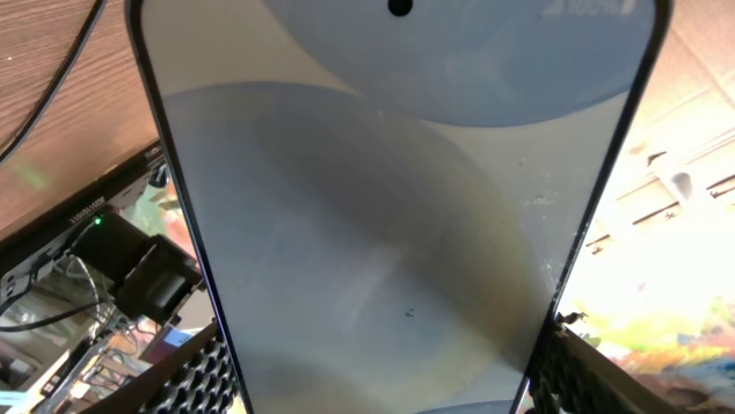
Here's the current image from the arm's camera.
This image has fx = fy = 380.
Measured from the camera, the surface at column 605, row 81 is 0.061 m away.
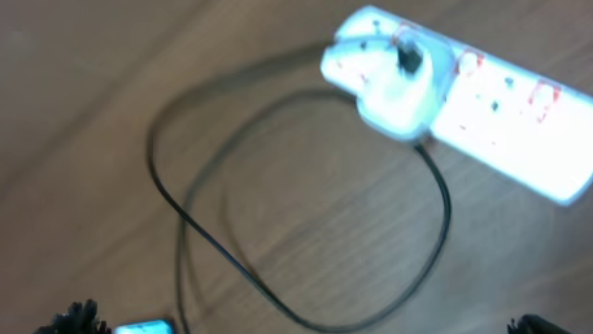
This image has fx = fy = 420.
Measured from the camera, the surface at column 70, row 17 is 0.403 m away.
